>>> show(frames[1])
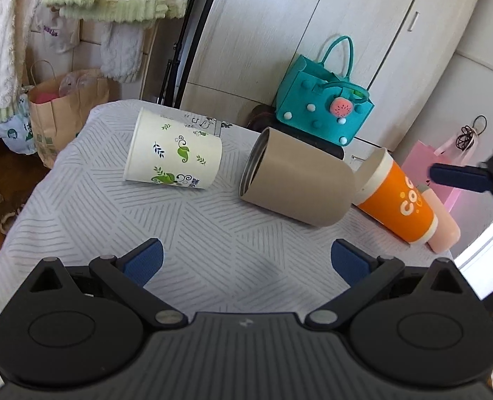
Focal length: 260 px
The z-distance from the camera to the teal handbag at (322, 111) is 78 centimeters.
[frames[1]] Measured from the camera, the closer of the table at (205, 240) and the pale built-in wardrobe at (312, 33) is the table.
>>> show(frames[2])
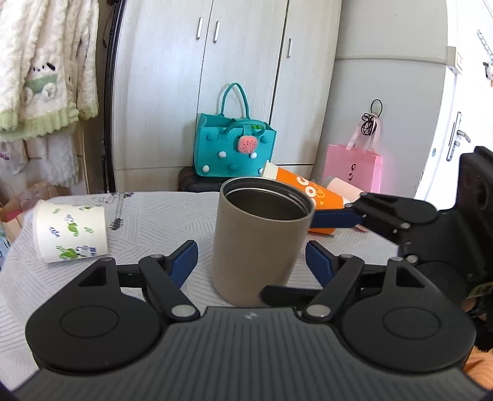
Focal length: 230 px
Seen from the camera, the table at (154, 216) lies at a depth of 29 centimeters.
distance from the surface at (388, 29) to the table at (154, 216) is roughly 117 centimeters
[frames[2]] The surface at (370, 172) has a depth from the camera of 84 centimeters.
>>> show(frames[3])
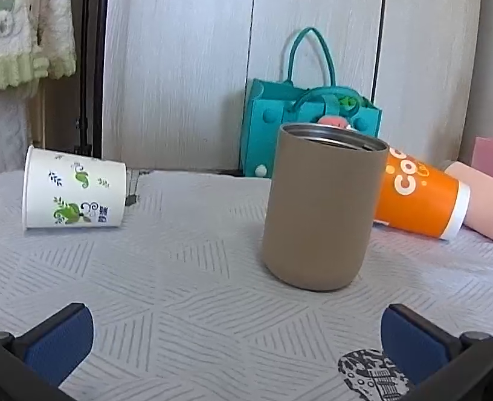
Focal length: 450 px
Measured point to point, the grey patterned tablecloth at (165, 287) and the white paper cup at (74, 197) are 10 centimeters apart.
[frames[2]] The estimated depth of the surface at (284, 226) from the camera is 15 centimeters.
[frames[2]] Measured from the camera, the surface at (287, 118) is 109 centimeters away.
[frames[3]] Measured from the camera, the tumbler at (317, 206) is 28 centimeters away.
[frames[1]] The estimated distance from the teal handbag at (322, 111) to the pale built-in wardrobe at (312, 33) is 30 centimeters.
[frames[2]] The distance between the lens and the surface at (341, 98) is 109 centimeters.
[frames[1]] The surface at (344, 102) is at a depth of 72 centimeters.
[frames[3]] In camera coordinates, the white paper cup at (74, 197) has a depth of 32 centimeters.
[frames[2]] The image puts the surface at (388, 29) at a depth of 72 centimeters.
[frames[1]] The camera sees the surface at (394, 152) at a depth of 117 centimeters.
